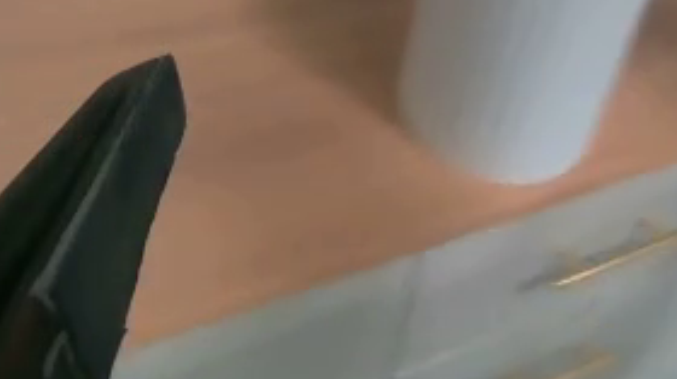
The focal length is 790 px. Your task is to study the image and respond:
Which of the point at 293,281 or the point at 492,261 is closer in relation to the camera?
the point at 293,281

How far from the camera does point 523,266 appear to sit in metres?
0.677

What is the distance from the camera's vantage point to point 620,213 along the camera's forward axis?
2.242 feet

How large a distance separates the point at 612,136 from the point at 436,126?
0.157 metres

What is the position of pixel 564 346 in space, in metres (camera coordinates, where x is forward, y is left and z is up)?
(0.966, -0.277, -0.191)

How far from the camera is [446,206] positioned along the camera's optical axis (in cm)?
54.3

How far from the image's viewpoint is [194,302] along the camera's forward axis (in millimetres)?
479

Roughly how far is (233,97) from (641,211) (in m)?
0.377

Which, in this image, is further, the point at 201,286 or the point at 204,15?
the point at 204,15

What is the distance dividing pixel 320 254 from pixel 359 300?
74 millimetres

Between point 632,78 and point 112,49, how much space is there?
0.421 meters

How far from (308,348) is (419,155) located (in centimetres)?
16.1

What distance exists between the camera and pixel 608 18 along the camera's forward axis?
45.2 cm

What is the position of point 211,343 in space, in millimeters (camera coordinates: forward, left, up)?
(501, 75, -92)

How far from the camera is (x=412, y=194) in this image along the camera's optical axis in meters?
0.546

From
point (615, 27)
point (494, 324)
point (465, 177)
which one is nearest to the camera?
point (615, 27)

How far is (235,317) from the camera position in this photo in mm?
485

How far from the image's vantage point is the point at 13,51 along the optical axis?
23.58 inches

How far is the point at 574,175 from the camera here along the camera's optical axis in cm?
57.5

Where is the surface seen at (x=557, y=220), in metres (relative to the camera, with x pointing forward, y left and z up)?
(0.631, -0.177, -0.025)

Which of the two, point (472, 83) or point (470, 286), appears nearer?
point (472, 83)

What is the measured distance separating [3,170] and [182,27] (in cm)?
17.9

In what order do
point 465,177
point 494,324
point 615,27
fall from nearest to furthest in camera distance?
point 615,27, point 465,177, point 494,324
